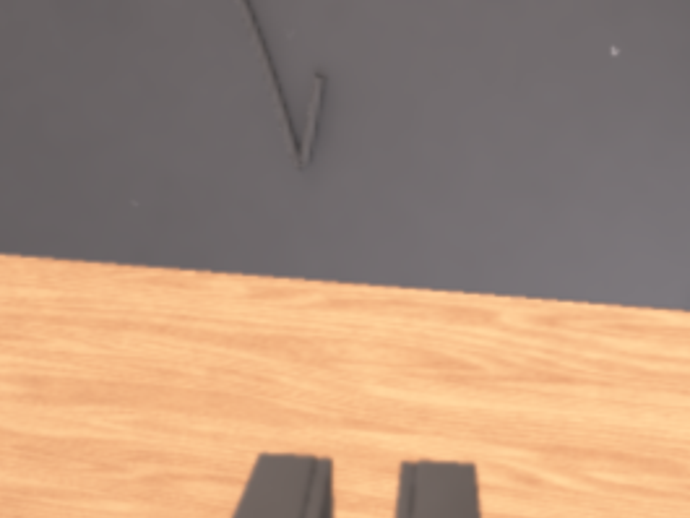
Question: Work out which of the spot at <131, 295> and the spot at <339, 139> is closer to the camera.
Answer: spot at <339, 139>

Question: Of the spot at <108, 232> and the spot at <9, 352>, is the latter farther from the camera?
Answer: Yep.

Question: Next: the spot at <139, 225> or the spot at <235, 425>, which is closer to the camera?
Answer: spot at <139, 225>

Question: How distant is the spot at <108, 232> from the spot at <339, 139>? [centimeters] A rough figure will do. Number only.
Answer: 12

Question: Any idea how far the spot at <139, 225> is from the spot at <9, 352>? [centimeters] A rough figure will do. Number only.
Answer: 107

